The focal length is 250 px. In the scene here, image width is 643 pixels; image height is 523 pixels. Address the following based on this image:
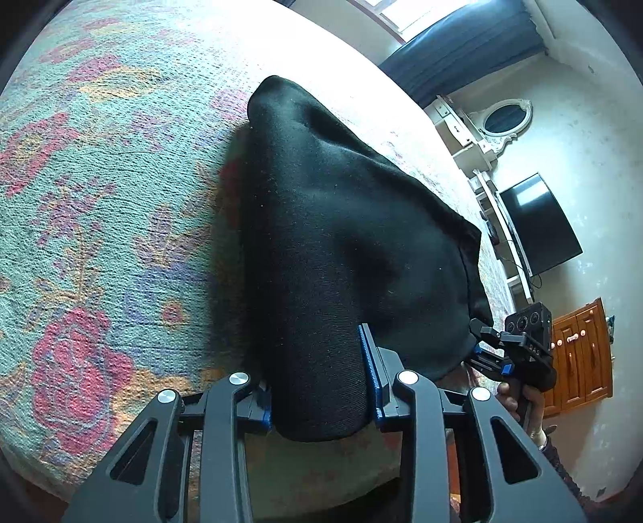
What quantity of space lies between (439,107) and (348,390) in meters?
3.332

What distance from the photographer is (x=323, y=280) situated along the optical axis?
115 mm

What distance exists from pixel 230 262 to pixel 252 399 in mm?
100

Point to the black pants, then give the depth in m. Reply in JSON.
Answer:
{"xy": [342, 241], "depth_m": 0.151}

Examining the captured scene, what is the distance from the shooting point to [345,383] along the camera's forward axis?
0.088 m

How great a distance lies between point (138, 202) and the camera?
0.397 ft

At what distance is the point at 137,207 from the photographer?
120 millimetres

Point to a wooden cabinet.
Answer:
[579, 354]

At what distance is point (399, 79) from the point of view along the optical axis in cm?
232.8

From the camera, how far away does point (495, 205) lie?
1712 mm

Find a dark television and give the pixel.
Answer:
[539,225]

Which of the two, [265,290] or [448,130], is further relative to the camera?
[448,130]

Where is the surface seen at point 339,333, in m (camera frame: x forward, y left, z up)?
(0.103, -0.007, -0.028)

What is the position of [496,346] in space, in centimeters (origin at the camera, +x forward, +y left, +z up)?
(25.8, -23.4, -10.7)

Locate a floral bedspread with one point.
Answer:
[101,201]

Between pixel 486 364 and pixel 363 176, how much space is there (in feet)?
0.933

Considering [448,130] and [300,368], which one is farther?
[448,130]

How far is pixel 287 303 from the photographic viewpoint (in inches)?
4.05

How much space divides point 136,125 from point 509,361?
0.462 m

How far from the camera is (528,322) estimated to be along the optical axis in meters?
0.219
